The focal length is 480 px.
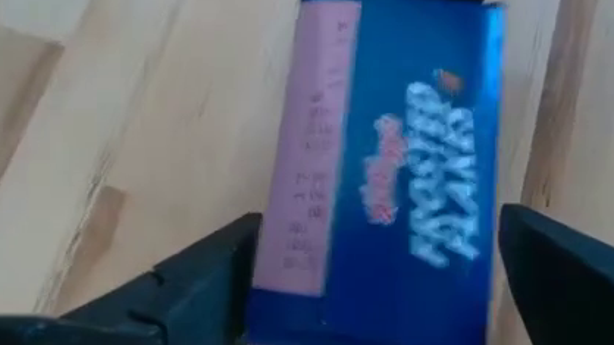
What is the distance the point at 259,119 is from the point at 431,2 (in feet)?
0.442

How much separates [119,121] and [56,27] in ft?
0.195

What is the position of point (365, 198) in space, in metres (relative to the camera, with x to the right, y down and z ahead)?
(0.010, 0.005, 0.084)

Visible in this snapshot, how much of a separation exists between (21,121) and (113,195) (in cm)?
5.7

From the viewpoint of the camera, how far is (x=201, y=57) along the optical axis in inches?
8.84

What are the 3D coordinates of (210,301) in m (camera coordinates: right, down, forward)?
(-0.014, 0.020, 0.075)

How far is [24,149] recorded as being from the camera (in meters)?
0.220

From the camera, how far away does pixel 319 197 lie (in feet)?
0.280

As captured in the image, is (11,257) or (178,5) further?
(178,5)

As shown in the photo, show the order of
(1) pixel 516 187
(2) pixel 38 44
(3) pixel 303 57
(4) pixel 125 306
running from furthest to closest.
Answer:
(2) pixel 38 44 → (1) pixel 516 187 → (3) pixel 303 57 → (4) pixel 125 306

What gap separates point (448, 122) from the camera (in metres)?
0.085

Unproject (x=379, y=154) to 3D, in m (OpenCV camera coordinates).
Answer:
(0.013, -0.003, 0.085)

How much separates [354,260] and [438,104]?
3.2 centimetres

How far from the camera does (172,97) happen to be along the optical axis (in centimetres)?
22.1

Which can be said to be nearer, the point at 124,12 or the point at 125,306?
the point at 125,306

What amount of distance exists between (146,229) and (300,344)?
14.5 centimetres

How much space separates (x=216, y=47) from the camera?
225 mm

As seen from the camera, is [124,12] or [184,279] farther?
[124,12]

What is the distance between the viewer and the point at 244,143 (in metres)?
0.215

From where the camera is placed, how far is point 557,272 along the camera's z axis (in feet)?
0.258

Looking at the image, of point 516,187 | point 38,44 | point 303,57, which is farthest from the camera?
point 38,44

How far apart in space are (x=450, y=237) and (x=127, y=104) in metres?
0.181

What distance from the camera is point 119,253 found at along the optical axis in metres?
0.209
